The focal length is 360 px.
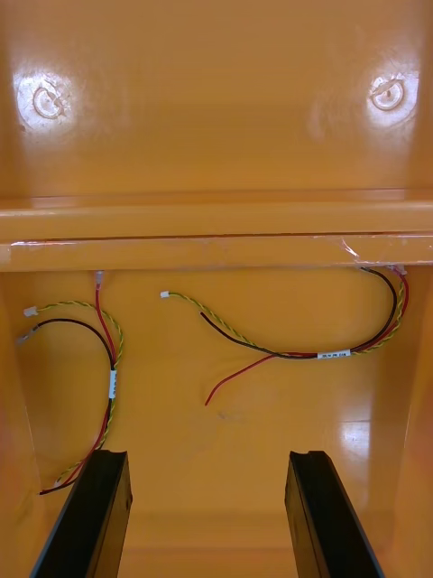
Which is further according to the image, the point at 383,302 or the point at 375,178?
the point at 383,302

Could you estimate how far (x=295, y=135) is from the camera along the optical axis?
0.727 ft

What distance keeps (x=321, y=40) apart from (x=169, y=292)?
0.593 ft

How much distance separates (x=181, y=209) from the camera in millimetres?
172

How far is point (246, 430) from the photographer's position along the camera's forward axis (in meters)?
0.280

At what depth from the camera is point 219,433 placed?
0.281 m

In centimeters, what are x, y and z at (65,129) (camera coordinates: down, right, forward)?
(-10.0, -9.0, 22.2)

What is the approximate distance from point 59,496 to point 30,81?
12.31 inches

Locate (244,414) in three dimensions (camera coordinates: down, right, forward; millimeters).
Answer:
(97, 28, 276)

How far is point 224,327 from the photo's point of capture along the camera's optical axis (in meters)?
0.257

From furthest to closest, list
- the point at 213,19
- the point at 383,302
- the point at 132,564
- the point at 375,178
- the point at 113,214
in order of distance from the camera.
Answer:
the point at 132,564 > the point at 383,302 > the point at 375,178 > the point at 213,19 > the point at 113,214

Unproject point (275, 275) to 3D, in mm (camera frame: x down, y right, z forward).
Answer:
(-10, 46, 246)

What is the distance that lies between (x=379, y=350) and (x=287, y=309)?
7.7 cm

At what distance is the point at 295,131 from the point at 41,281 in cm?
19.7

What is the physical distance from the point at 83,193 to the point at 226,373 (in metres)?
0.161

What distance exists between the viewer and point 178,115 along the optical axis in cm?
21.9

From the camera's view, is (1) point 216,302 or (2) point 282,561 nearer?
(1) point 216,302

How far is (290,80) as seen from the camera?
0.699ft

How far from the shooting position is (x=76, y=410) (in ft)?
0.908

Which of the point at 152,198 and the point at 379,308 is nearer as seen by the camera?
the point at 152,198

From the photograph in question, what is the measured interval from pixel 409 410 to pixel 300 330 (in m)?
0.112

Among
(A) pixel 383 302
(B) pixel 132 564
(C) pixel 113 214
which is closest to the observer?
(C) pixel 113 214

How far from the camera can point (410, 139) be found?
22.2cm
